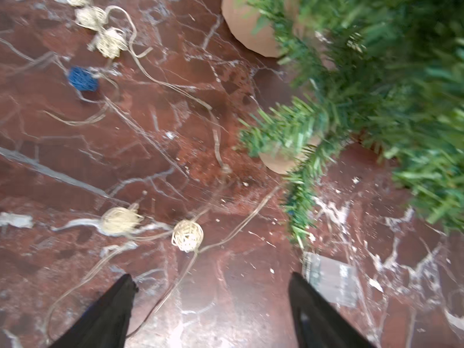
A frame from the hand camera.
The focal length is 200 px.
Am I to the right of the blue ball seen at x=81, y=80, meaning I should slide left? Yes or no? Yes.
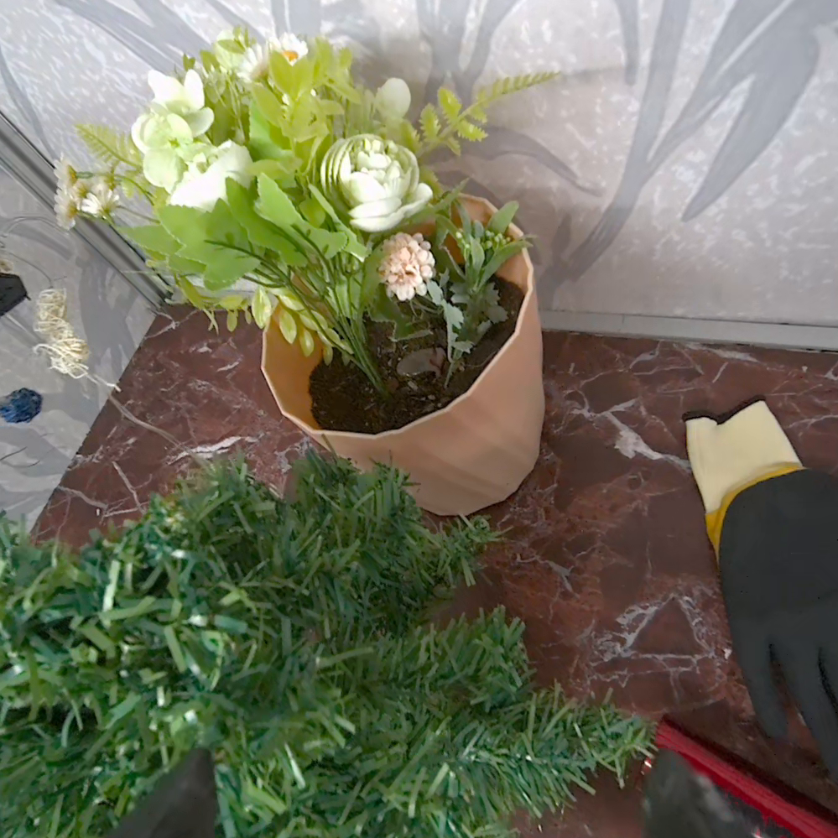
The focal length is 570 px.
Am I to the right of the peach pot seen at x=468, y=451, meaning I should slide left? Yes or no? No.
